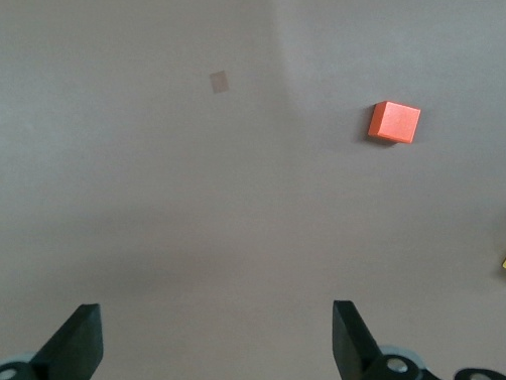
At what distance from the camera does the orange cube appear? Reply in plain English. From the viewpoint of this photo, the orange cube is 54.0 cm away.
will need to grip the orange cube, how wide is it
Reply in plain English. The physical width of the orange cube comes out to 6.0 cm.
